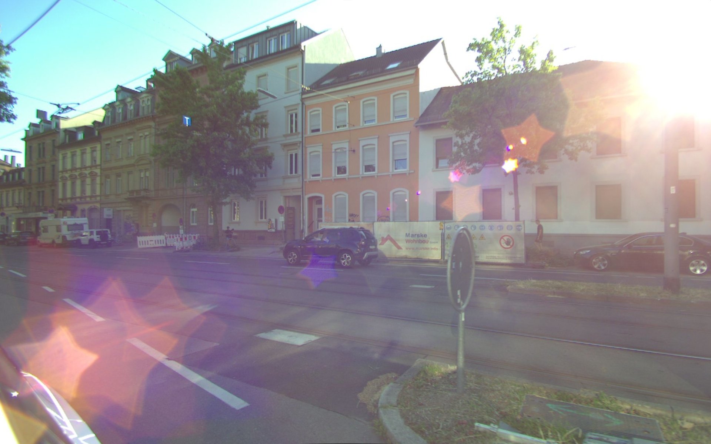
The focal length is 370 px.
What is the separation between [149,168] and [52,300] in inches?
1347

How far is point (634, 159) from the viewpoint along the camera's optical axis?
18221 millimetres

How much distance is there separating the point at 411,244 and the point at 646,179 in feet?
39.1

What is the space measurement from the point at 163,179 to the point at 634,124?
38004mm

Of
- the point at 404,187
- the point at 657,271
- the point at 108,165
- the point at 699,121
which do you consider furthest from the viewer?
the point at 108,165

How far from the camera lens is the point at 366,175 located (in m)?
25.6

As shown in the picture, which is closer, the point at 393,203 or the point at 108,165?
the point at 393,203

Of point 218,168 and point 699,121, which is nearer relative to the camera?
point 699,121

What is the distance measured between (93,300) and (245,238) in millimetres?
23755

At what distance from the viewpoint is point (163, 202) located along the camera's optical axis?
37.2 meters

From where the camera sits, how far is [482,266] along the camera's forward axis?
52.1 feet

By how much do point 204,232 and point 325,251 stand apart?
22581 mm

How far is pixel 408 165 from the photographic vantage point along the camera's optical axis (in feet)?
79.3

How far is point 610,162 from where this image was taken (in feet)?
61.4

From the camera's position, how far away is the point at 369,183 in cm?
2561

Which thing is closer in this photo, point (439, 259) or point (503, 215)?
point (439, 259)

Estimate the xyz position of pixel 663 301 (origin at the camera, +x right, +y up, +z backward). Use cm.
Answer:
(625, -157, -737)

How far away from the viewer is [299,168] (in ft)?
94.2

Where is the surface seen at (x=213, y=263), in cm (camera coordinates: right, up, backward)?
(-641, -197, -1732)

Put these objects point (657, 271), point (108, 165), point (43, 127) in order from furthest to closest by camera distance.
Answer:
point (43, 127) → point (108, 165) → point (657, 271)

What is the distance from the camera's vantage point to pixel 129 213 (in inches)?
1606

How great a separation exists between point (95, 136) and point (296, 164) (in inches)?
1257

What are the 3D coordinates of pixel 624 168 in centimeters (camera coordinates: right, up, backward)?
(1369, 251, -1841)
